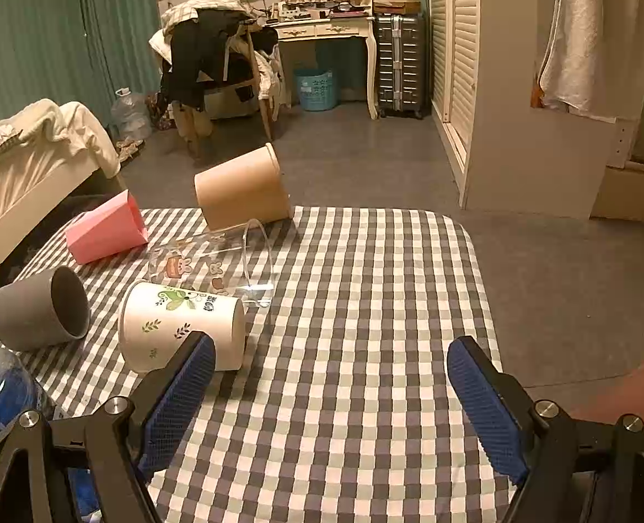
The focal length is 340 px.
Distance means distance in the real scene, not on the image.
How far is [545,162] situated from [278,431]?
1.266 metres

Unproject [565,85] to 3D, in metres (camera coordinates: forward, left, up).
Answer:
(0.791, -0.800, 0.569)

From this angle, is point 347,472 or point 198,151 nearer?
point 347,472

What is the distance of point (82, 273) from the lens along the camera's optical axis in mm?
340

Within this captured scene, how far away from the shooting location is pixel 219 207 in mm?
326

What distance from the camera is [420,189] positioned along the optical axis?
4.611ft

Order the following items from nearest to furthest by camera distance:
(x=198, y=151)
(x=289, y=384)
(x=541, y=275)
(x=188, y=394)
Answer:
(x=188, y=394) → (x=289, y=384) → (x=541, y=275) → (x=198, y=151)

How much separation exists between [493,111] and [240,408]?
44.78 inches

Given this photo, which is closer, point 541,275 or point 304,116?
point 541,275

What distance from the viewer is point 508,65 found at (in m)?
0.834

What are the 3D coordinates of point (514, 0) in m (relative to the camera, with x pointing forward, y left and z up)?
(0.680, -0.585, 0.792)

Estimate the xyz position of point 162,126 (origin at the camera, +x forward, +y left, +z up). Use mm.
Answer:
(2428, 1322, 1094)

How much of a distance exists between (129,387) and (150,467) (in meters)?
0.208

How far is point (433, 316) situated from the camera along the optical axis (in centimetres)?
26.3

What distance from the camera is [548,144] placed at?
0.967 metres

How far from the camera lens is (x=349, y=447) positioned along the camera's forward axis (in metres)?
0.190

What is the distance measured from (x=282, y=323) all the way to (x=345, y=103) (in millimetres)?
2471

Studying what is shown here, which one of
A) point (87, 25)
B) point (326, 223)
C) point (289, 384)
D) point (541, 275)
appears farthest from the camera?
point (87, 25)

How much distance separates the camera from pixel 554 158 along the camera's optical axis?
996 mm

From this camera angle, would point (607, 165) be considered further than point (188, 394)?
Yes

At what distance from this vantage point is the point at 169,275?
0.832ft

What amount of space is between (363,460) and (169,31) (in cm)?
181.6

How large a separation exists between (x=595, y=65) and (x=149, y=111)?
2945 mm
